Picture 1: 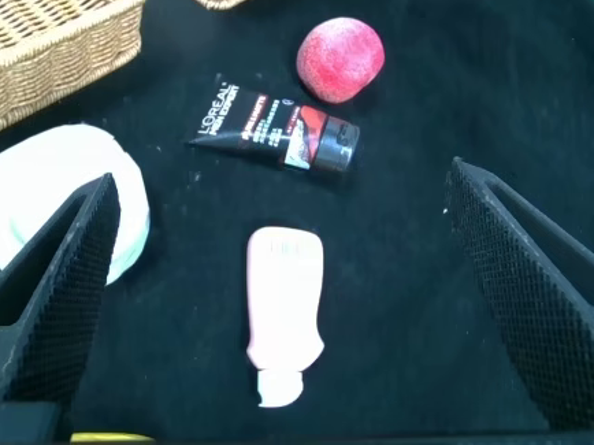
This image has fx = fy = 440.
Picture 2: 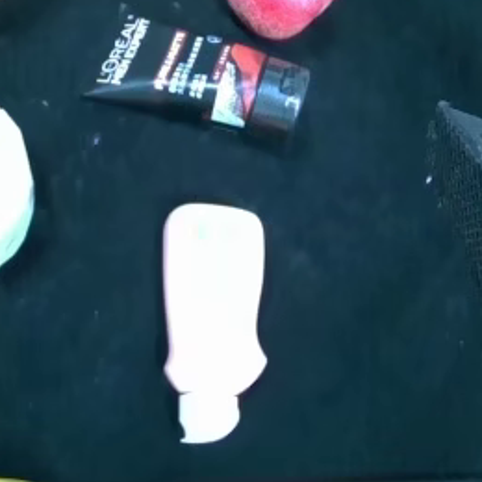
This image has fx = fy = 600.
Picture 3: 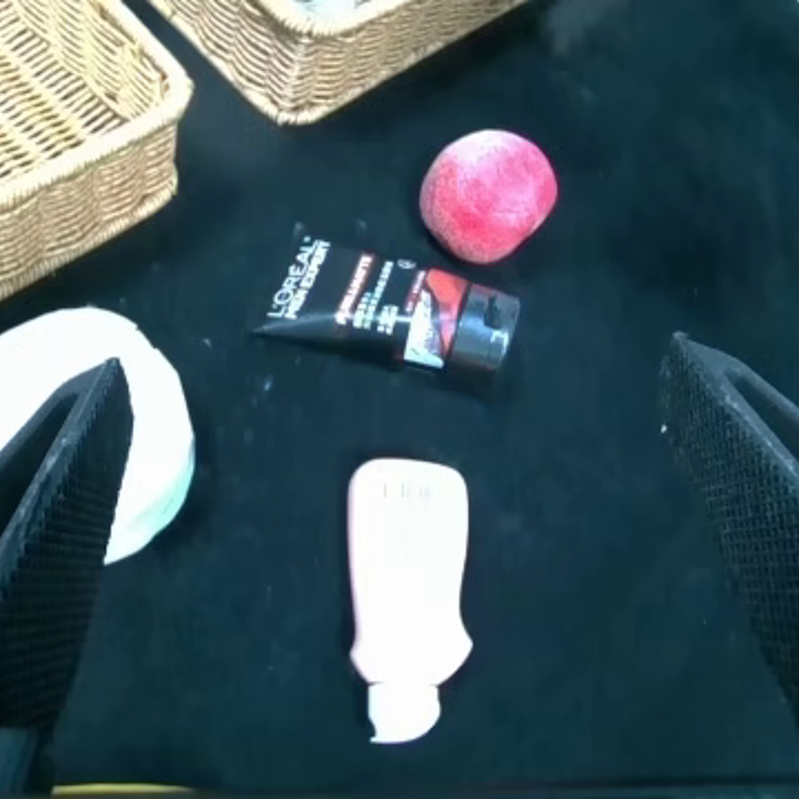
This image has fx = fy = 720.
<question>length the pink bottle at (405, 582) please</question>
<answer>114 millimeters.</answer>
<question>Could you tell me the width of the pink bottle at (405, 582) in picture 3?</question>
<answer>47 millimeters.</answer>
